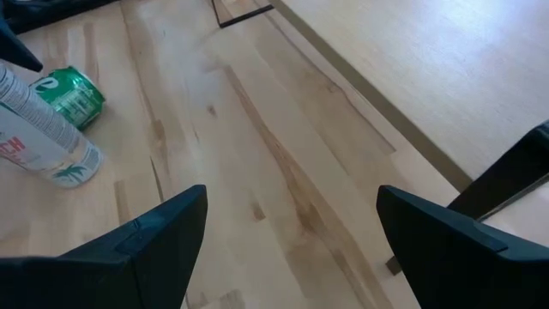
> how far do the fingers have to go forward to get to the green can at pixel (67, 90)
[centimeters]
22.1
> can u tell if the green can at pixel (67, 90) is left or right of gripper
left
